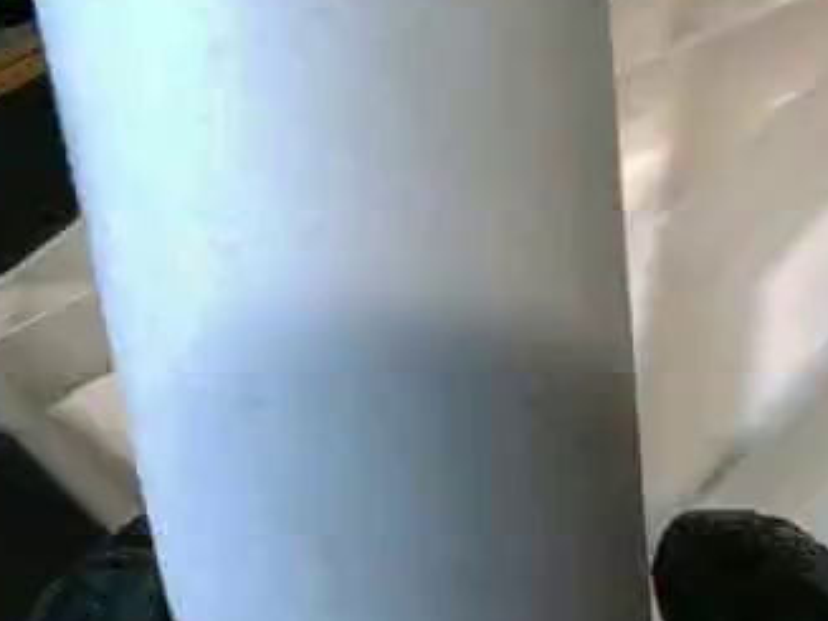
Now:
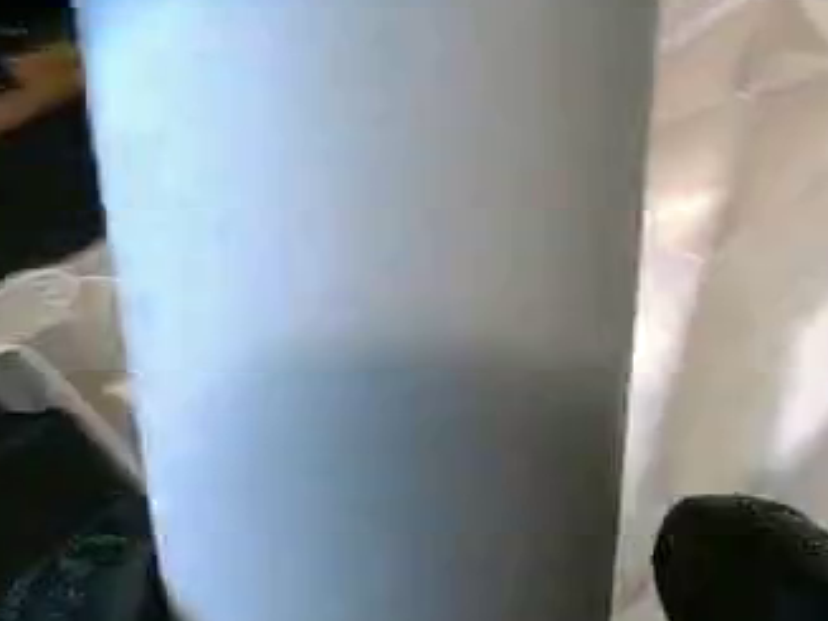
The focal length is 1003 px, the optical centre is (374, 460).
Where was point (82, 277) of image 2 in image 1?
[20, 291]
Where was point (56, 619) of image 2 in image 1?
on the gripper
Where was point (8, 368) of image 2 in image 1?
out of view
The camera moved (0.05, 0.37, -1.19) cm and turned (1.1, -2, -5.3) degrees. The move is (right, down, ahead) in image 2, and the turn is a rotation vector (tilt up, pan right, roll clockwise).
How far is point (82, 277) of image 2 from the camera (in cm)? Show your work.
Same point in image 1: (20, 291)
Lens distortion: small
Without the rotation = (20, 291) rotated by (-1.1, 2, 5.3) degrees = (76, 283)
Parallax in x = 76 - 82 = -6 px, too small to triangulate
Estimated depth: about 40.0 cm
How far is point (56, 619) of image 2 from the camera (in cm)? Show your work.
Same point in image 1: it moves with the camera, so can't triangulate
Estimated depth: about 7.4 cm
